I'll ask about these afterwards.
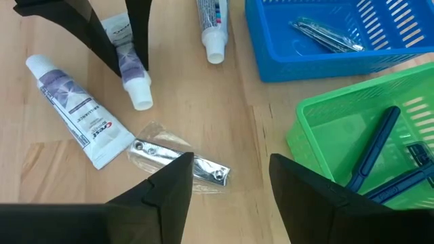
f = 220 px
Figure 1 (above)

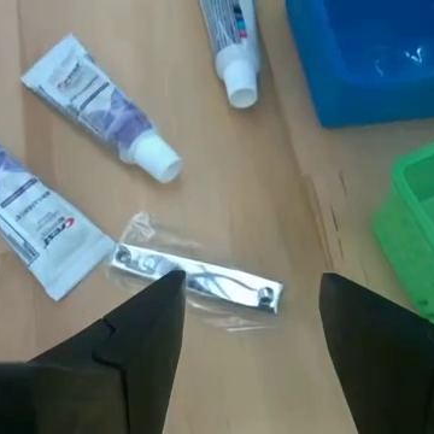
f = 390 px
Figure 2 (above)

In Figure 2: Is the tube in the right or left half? Left.
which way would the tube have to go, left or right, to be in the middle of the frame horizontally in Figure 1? Right.
